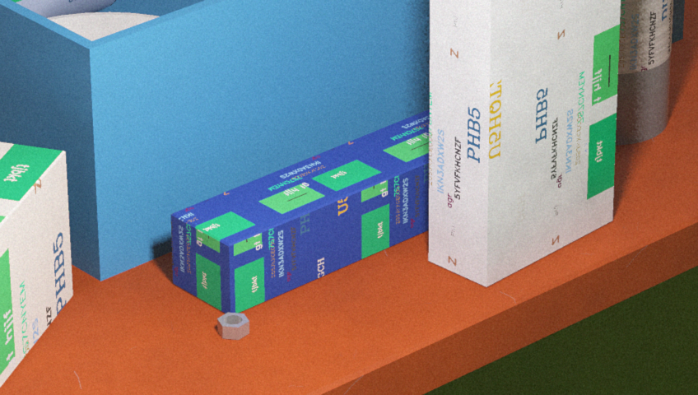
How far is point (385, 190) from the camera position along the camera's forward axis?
1521 mm

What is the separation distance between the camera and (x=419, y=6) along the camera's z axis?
62.75 inches

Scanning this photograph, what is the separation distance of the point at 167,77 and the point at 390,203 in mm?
124

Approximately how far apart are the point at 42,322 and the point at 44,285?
1.7cm

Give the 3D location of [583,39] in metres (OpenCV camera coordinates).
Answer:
(0.109, -0.073, 1.494)

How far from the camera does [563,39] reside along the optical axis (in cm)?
148.2

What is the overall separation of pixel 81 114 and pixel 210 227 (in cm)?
7.8

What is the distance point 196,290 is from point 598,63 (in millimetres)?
216

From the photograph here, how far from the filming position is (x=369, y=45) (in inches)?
62.17

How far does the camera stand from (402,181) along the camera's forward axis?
60.11 inches

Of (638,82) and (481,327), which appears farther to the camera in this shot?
(638,82)

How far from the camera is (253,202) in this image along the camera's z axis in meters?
1.497

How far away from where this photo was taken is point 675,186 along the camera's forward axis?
5.224ft

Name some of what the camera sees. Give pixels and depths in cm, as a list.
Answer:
- box (305, 219): 149.0 cm

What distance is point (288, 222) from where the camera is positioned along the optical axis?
148.3cm

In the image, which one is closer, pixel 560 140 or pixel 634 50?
pixel 560 140

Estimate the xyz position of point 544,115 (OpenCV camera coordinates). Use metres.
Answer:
(0.091, -0.038, 1.491)

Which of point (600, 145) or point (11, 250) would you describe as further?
point (600, 145)
